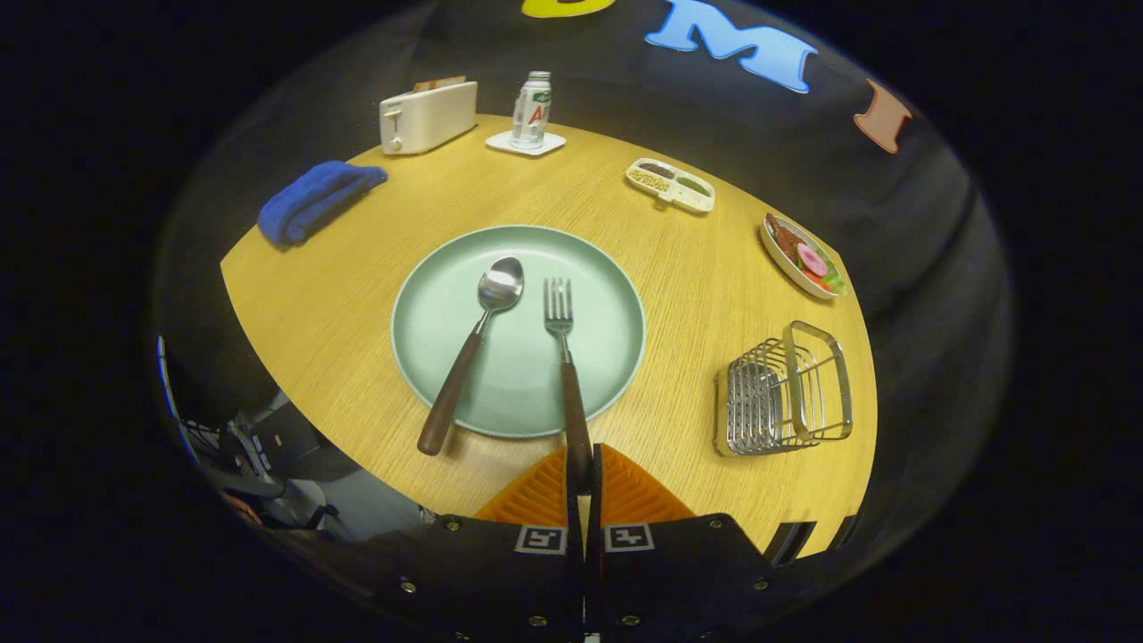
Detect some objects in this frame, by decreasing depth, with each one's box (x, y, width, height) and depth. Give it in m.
- white divided tray: [625, 157, 90, 56]; 0.411 m
- bowl of food: [759, 213, 88, 86]; 0.383 m
- spoon with brown handle: [418, 256, 106, 199]; 0.248 m
- light green plate: [390, 226, 256, 212]; 0.216 m

